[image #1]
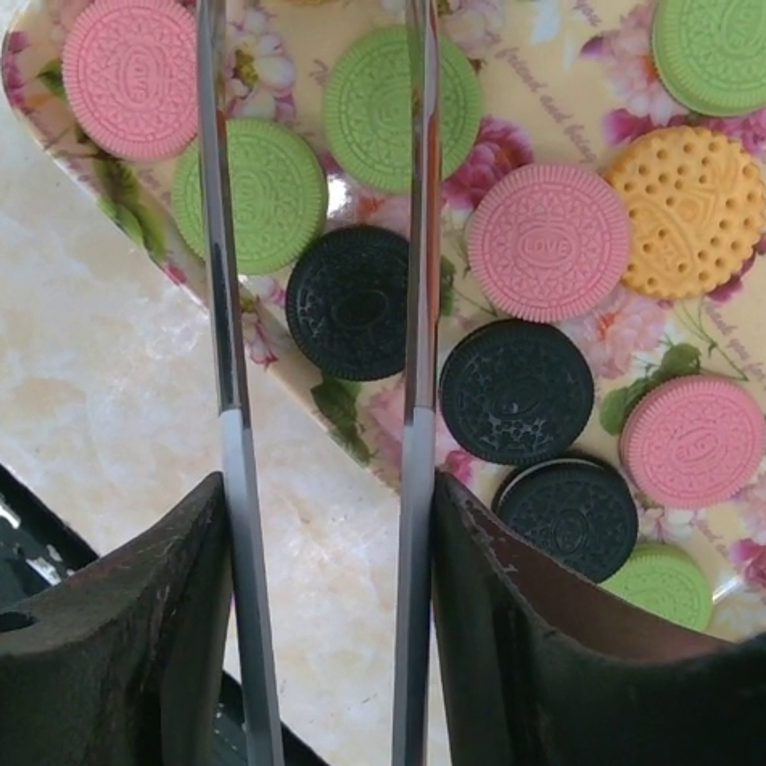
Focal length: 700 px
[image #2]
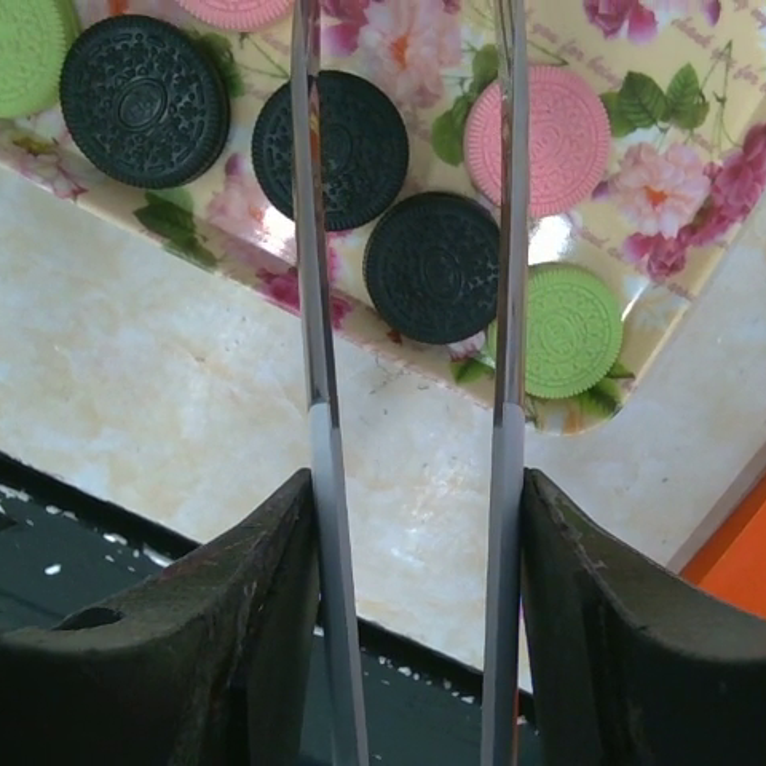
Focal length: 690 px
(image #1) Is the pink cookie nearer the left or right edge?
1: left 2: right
2: right
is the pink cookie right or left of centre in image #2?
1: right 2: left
1: right
